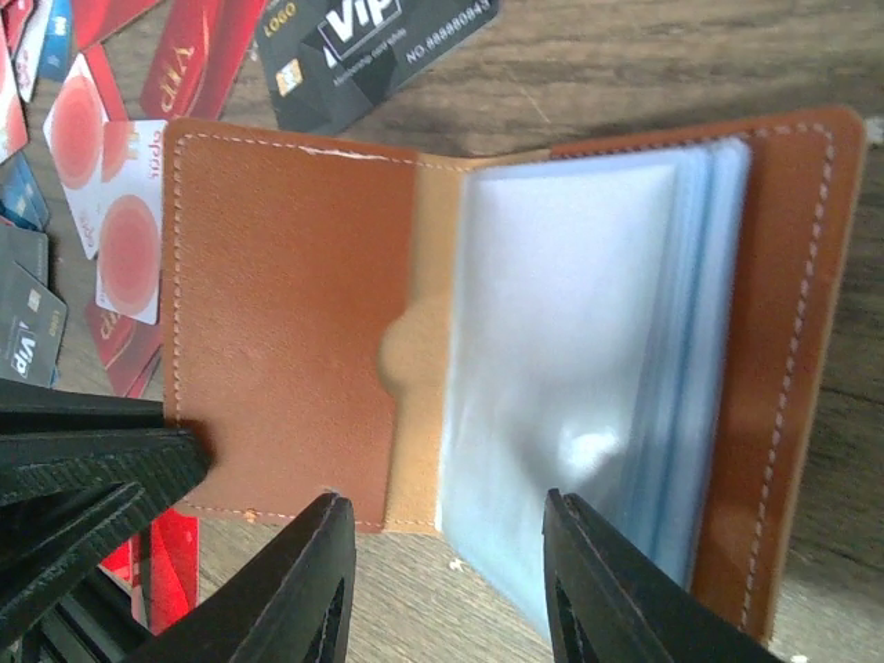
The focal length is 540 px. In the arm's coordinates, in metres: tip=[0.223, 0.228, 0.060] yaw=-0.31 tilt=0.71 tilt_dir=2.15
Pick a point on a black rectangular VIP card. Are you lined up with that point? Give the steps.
Black rectangular VIP card: pixel (336, 55)
Going straight down, the gripper lands at: (515, 488)
Offset right in the image ≈ -0.070 m
Offset up in the image ≈ 0.120 m
Image right, in the arm's axes = (cos(yaw), sin(yaw)) = (cos(-0.31), sin(-0.31)) = (0.952, -0.305)
Image up, in the arm's axes = (-sin(yaw), cos(yaw)) = (0.305, 0.952)
Move = offset right × image right + offset up × image up = -0.070 × (0.952, -0.305) + 0.120 × (0.305, 0.952) = (-0.030, 0.136) m
Goal = tip + move = (0.223, 0.228) + (-0.030, 0.136) = (0.193, 0.364) m
Length of the move = √((-0.030)² + 0.136²) = 0.139 m
Lined up (within 0.02 m)? 0.139 ≥ 0.02, so no
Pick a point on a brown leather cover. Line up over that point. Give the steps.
Brown leather cover: pixel (293, 272)
Going straight down, the gripper lands at: (515, 488)
Offset right in the image ≈ -0.050 m
Offset up in the image ≈ 0.048 m
Image right, in the arm's axes = (cos(yaw), sin(yaw)) = (cos(-0.31), sin(-0.31)) = (0.952, -0.305)
Image up, in the arm's axes = (-sin(yaw), cos(yaw)) = (0.305, 0.952)
Move = offset right × image right + offset up × image up = -0.050 × (0.952, -0.305) + 0.048 × (0.305, 0.952) = (-0.033, 0.061) m
Goal = tip + move = (0.223, 0.228) + (-0.033, 0.061) = (0.190, 0.289) m
Length of the move = √((-0.033)² + 0.061²) = 0.069 m
Lined up to begin with (within 0.02 m)? 0.069 ≥ 0.02, so no
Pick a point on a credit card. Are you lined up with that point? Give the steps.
Credit card: pixel (127, 283)
Going straight down, the gripper lands at: (515, 488)
Offset right in the image ≈ -0.201 m
Offset up in the image ≈ 0.054 m
Image right, in the arm's axes = (cos(yaw), sin(yaw)) = (cos(-0.31), sin(-0.31)) = (0.952, -0.305)
Image up, in the arm's axes = (-sin(yaw), cos(yaw)) = (0.305, 0.952)
Move = offset right × image right + offset up × image up = -0.201 × (0.952, -0.305) + 0.054 × (0.305, 0.952) = (-0.175, 0.113) m
Goal = tip + move = (0.223, 0.228) + (-0.175, 0.113) = (0.048, 0.341) m
Length of the move = √((-0.175)² + 0.113²) = 0.208 m
Lined up (within 0.02 m)? 0.208 ≥ 0.02, so no
